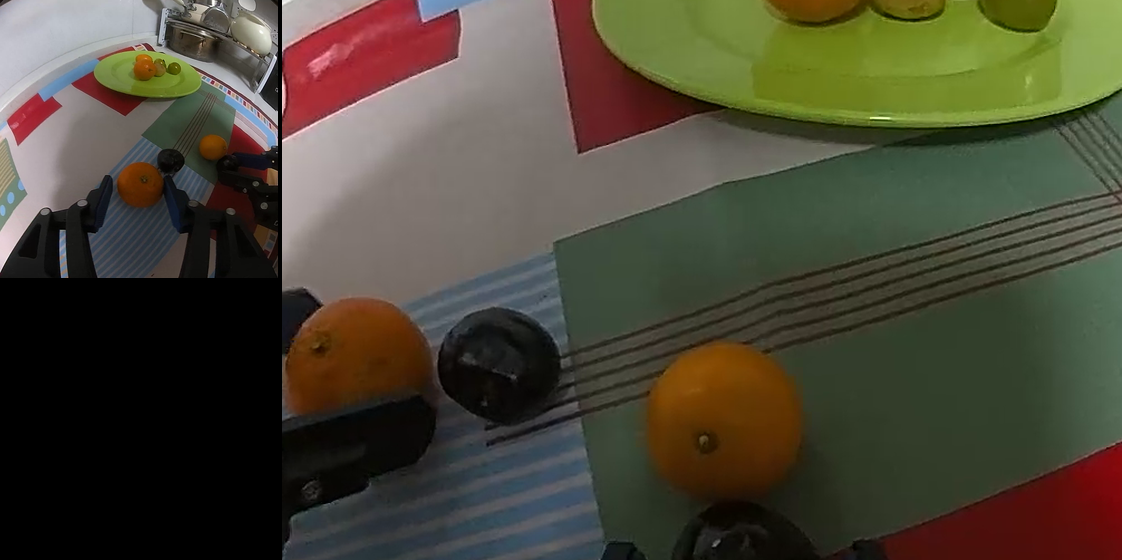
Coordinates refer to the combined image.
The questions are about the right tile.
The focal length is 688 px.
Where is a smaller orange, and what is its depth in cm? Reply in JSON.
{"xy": [723, 415], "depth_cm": 12.0}
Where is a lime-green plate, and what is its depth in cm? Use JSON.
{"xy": [686, 45], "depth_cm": 21.7}
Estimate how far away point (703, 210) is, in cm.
19.0
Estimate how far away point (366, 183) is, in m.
0.224
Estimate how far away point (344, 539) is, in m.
0.149
